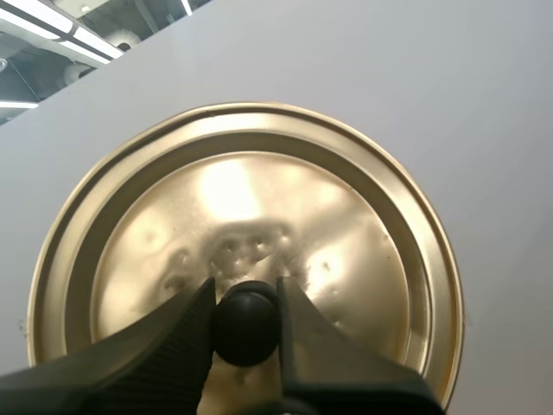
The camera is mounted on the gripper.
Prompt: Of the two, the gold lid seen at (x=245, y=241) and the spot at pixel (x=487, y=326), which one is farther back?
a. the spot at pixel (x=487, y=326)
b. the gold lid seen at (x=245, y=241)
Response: a.

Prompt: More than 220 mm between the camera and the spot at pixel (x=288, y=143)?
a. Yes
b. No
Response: b.

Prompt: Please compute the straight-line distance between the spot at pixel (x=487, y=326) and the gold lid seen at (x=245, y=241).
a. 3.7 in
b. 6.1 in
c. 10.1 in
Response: c.

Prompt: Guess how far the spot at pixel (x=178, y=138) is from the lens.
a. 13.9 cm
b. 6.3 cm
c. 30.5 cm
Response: a.

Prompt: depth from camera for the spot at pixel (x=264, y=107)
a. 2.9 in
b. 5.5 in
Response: b.

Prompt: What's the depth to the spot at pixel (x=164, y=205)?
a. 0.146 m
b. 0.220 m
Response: a.

